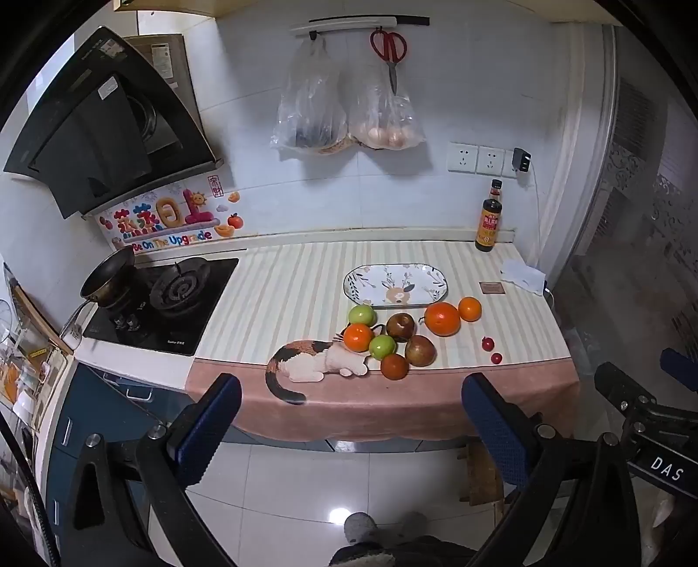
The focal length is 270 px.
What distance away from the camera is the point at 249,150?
2.198 feet

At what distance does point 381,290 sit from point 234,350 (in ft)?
1.34

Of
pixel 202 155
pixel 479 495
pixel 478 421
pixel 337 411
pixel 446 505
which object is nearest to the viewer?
pixel 478 421

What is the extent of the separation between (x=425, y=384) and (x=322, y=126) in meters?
0.63

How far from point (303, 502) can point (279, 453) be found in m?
0.27

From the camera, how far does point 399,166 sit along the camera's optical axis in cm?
70.1

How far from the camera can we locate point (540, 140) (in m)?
0.56

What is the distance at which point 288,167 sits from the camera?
71.6 cm

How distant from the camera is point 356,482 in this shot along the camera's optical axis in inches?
38.52

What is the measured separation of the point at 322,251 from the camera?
0.86 metres

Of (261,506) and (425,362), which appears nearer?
(425,362)

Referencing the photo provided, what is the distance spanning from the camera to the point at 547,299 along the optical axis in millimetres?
703

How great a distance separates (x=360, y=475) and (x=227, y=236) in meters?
1.14

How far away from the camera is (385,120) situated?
519 mm

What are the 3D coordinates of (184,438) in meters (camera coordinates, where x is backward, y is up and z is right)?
(-0.068, -0.048, -0.056)

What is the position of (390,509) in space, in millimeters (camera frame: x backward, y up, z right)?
(-876, -922, 169)

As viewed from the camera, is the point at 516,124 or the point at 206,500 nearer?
the point at 516,124

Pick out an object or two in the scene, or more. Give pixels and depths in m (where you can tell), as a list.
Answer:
- gas hob (175, 297): 0.733 m
- dark sauce bottle (490, 218): 0.720 m
- oval patterned plate (395, 286): 0.715 m
- dark pan (107, 279)
- striped cloth (288, 297): 0.729 m
- black range hood (100, 131)
